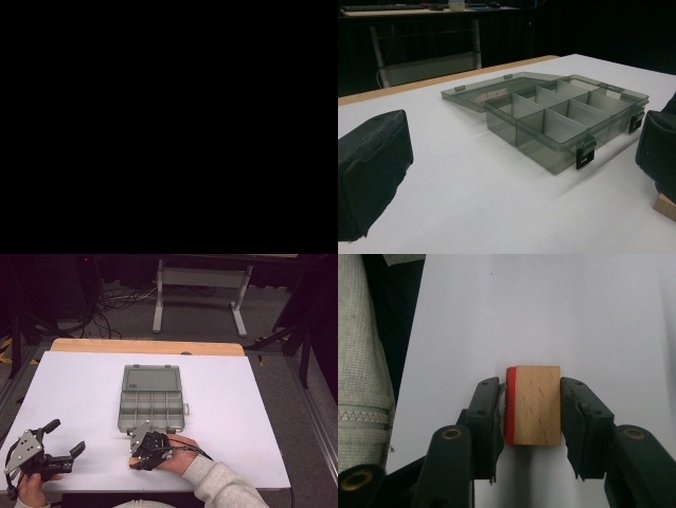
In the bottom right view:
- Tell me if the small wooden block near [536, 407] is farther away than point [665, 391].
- No
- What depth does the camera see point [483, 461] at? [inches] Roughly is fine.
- About 3 in.
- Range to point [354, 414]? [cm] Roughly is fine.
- 13 cm or so.
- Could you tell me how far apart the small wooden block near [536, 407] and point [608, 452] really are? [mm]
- Around 29 mm.
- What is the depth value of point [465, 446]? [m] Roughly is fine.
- I'd say 0.06 m.
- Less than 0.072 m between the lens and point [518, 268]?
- No
